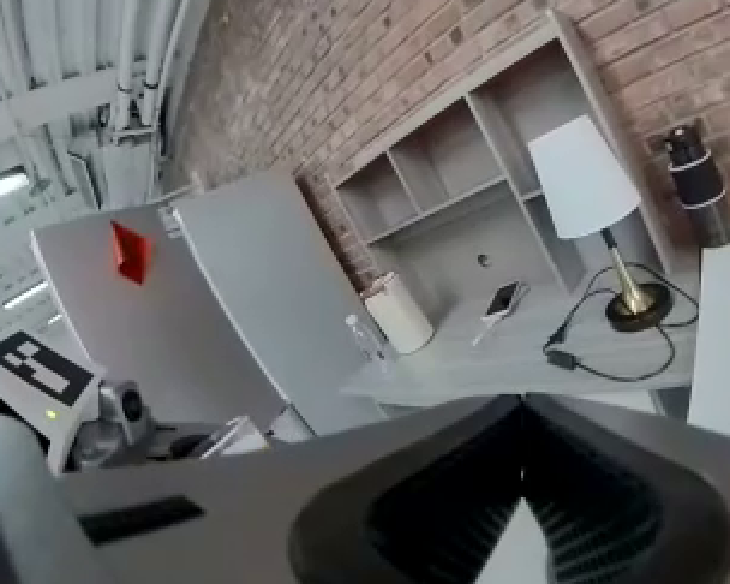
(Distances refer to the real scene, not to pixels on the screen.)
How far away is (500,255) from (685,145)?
617mm

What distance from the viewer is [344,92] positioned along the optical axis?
1.192 m

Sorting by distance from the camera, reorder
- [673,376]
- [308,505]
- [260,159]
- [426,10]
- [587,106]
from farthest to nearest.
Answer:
[260,159] > [426,10] > [587,106] > [673,376] > [308,505]

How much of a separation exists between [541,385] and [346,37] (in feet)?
3.809

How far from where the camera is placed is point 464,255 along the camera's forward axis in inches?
44.15

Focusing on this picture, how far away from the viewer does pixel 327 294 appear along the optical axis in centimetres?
161.5

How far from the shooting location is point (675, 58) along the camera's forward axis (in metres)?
0.426

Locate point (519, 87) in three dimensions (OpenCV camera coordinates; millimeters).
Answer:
(330, -474, 706)

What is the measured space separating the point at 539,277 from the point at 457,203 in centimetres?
31.8

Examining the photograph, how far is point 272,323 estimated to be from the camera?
1494mm

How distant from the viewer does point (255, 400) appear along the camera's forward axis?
57.13 inches

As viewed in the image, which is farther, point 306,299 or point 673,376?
point 306,299

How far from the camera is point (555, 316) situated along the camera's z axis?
0.742 metres

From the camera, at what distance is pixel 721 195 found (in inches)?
16.82

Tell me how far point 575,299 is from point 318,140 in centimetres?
115.5

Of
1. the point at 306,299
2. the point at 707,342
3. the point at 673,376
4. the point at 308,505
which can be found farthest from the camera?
the point at 306,299

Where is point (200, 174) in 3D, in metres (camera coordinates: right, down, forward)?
(-1.263, -0.808, 2.769)

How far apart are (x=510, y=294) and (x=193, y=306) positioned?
108.7 cm

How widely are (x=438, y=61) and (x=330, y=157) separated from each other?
66.7cm

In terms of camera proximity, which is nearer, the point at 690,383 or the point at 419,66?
the point at 690,383

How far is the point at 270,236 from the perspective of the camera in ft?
5.012

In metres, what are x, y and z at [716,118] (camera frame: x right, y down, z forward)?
(0.655, -0.324, 0.423)

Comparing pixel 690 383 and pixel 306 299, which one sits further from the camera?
pixel 306 299
